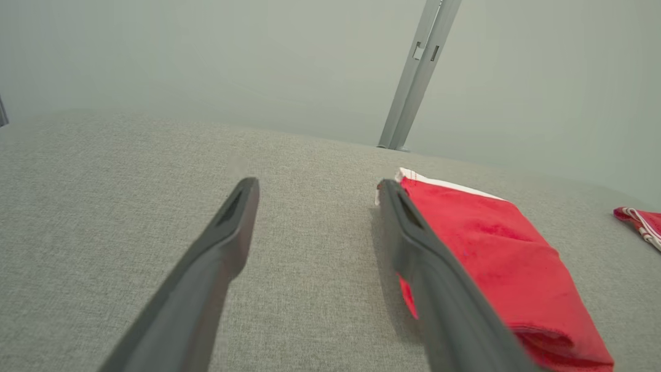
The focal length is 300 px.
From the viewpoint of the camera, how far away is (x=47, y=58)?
0.600 metres

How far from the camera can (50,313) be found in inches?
6.65

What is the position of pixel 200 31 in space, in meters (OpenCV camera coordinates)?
(-0.279, -0.334, 0.607)

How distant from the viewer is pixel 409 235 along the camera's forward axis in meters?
0.082

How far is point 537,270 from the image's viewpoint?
9.61 inches

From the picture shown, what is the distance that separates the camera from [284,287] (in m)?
0.223

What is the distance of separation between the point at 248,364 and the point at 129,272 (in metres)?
0.107

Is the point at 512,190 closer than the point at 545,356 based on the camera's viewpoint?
No

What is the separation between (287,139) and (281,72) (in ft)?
1.033

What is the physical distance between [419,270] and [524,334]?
190 millimetres

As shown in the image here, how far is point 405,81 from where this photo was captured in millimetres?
713

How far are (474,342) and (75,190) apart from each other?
324mm

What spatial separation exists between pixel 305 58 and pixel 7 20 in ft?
2.172

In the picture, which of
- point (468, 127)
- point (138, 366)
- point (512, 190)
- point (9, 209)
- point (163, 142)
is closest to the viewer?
point (138, 366)

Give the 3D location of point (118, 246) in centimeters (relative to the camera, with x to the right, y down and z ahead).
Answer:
(-16.2, 4.7, 21.7)

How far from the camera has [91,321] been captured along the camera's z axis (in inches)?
6.79

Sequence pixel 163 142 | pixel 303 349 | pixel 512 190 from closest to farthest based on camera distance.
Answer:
pixel 303 349, pixel 163 142, pixel 512 190

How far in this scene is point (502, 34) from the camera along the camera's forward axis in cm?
67.3

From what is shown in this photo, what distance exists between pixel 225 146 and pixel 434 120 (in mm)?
584

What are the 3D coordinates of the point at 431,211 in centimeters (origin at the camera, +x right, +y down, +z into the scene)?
(8.7, 2.1, 26.8)

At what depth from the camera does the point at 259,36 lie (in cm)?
62.4

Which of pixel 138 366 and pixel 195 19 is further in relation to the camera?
pixel 195 19
